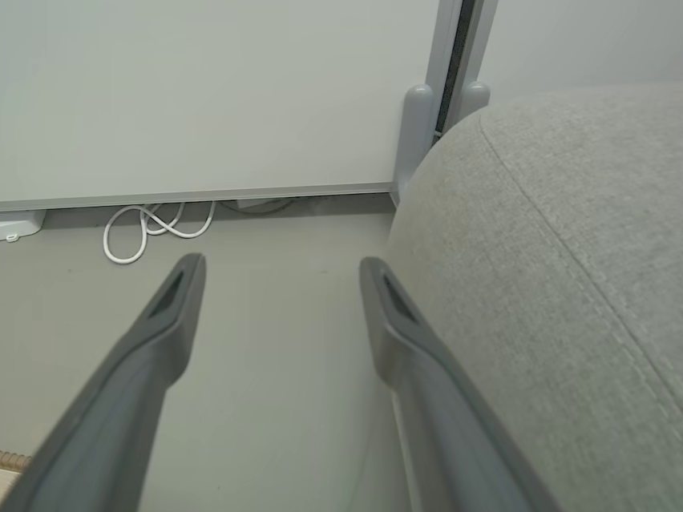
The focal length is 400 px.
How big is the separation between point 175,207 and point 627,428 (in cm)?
74.0

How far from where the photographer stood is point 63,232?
0.671 metres

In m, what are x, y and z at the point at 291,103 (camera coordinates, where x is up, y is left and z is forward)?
(0.221, 0.072, 0.560)

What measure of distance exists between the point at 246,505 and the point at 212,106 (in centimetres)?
50.5

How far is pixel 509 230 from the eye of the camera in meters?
0.209

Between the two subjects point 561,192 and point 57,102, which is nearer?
point 561,192

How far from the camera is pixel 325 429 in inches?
17.73

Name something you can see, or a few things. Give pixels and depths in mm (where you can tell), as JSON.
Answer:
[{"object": "coiled white cable", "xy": [152, 230]}, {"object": "seat", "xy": [616, 242], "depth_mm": 174}, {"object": "white box", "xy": [13, 224], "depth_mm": 640}, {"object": "white partition panel", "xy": [137, 74], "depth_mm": 497}]

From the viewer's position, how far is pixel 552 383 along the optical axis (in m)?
0.161

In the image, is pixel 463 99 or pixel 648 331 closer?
pixel 648 331

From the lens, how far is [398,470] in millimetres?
425

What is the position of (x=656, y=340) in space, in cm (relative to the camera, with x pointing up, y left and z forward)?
(-2.9, -10.6, 14.3)

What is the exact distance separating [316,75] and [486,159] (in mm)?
365

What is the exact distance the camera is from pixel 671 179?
190 mm

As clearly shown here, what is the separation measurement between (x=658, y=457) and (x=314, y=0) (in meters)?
0.527

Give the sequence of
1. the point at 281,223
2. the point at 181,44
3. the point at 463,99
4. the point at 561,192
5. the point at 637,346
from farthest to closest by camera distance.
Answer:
the point at 281,223, the point at 463,99, the point at 181,44, the point at 561,192, the point at 637,346

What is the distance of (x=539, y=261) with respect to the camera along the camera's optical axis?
0.616 feet

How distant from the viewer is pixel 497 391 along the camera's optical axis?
0.184 meters
